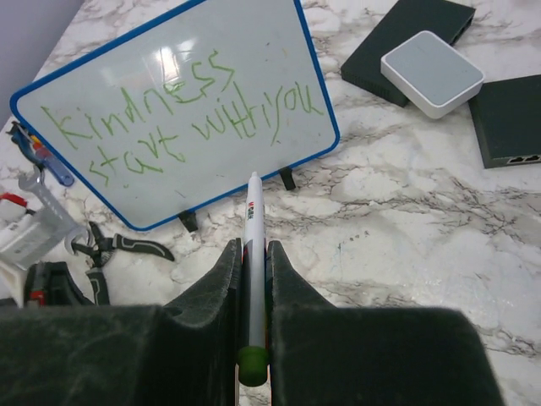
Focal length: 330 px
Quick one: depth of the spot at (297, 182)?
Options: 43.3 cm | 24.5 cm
43.3 cm
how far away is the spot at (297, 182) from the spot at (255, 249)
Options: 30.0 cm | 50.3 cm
30.0 cm
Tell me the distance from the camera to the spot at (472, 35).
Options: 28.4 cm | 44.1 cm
44.1 cm
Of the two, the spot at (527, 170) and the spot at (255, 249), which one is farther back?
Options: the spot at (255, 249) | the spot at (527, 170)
the spot at (527, 170)
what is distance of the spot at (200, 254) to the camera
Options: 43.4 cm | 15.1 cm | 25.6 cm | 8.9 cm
43.4 cm
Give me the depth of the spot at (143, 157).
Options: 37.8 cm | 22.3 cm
37.8 cm
